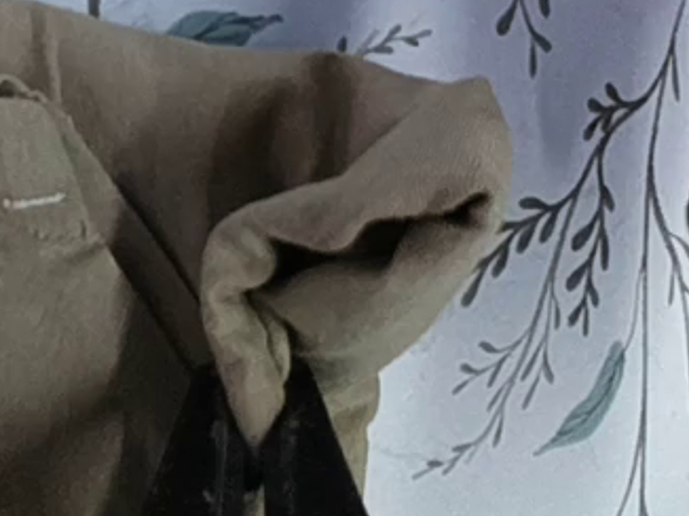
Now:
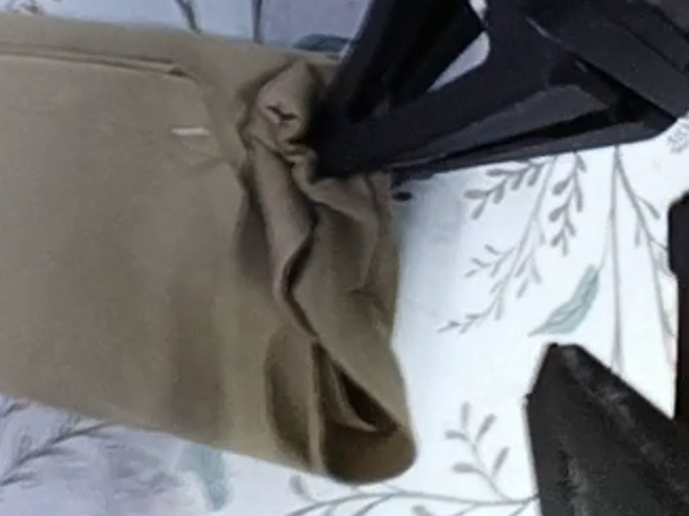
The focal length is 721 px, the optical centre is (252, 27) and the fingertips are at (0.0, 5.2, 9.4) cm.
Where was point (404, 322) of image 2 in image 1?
[371, 478]
